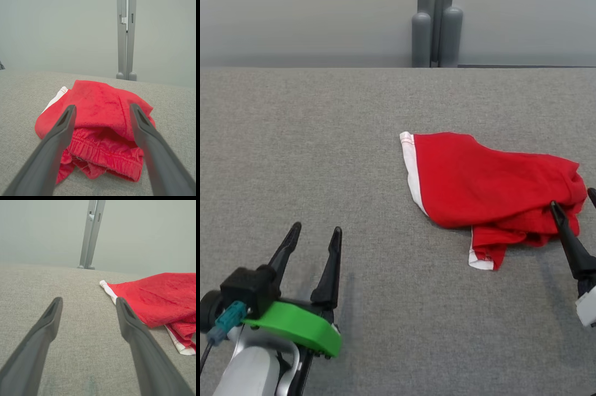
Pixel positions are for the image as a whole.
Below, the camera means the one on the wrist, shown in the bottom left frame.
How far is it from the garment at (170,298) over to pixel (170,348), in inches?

3.3in

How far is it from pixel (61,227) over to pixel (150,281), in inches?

19.8in

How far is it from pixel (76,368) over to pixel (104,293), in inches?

6.9in

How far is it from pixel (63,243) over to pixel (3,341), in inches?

22.5in

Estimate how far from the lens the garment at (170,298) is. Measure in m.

I'd estimate 0.248m.

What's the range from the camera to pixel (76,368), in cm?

16.5cm.

